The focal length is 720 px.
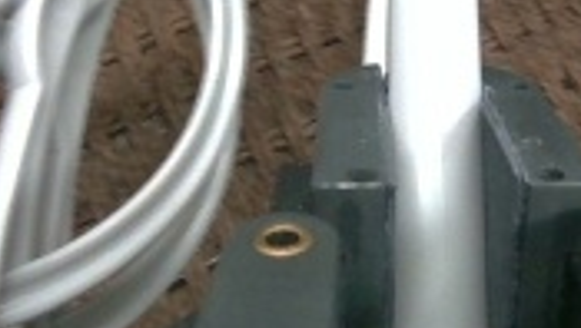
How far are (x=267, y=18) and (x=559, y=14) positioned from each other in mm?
103

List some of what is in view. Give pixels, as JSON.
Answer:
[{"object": "gripped hanger", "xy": [433, 177]}]

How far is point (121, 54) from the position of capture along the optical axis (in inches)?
9.40

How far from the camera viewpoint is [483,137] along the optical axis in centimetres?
9.5

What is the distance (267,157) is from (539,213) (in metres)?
0.155

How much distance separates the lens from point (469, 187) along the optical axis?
9.3 centimetres

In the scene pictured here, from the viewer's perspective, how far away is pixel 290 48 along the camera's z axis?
0.239 meters

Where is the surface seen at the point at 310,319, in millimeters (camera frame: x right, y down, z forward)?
(2, 13, 62)

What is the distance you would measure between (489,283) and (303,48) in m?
0.161

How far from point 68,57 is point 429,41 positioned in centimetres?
8.1

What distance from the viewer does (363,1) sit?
0.802 feet

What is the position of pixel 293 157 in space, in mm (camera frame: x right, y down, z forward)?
(2, -3, 227)

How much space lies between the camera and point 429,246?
0.091 m

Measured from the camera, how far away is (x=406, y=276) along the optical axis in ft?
0.297

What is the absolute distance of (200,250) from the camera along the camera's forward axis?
225 millimetres
